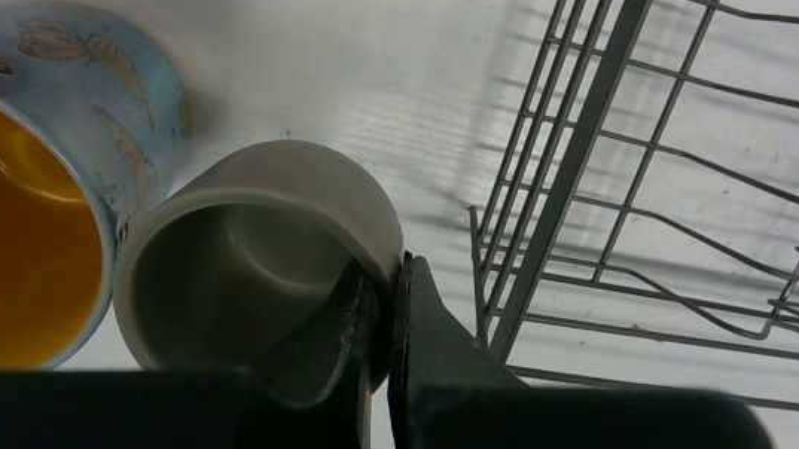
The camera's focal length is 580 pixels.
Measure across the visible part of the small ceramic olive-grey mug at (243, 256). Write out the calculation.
Physical span ≈ 7.2 cm
Opposite edges: (116, 312), (385, 196)
Apparent span = √((385 - 116)² + (312 - 196)²) = 293 px
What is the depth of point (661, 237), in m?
0.300
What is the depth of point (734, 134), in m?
0.283
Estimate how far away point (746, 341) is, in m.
0.341
